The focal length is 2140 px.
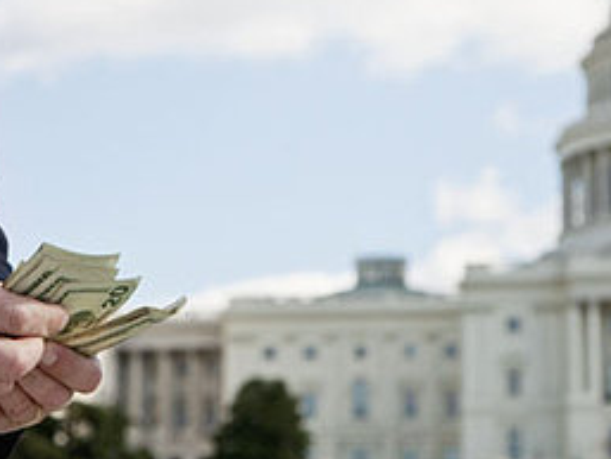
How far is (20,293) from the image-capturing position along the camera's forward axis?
4630 mm

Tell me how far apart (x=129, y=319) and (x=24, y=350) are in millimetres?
250

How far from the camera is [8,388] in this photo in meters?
4.76

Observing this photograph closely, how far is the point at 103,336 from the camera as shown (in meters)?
4.80

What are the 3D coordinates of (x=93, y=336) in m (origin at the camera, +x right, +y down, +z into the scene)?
(-0.47, 0.24, 4.79)

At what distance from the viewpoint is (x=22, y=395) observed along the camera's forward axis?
16.4ft

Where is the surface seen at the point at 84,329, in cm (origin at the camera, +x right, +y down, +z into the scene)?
(-49, 22, 475)

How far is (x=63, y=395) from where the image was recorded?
5023mm

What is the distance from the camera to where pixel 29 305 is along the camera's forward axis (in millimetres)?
4591

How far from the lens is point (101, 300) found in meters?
4.65

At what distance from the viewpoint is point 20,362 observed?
4.62 metres

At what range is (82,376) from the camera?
4.91 metres

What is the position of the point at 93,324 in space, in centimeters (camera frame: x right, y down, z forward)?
(-47, 21, 474)
